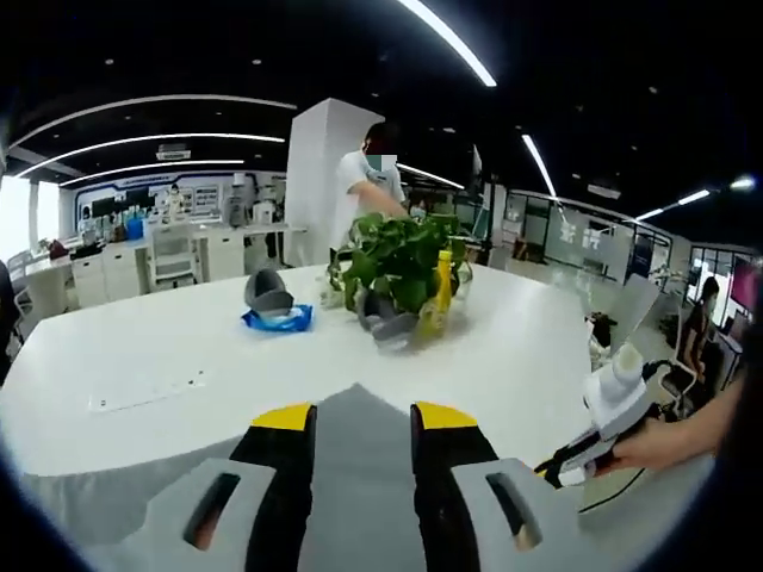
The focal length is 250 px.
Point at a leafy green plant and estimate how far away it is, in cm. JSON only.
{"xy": [396, 250], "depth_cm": 57.3}
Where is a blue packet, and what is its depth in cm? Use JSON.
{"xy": [298, 321], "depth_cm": 57.8}
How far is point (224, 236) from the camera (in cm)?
225.4
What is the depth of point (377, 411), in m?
0.359
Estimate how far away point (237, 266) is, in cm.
242.0
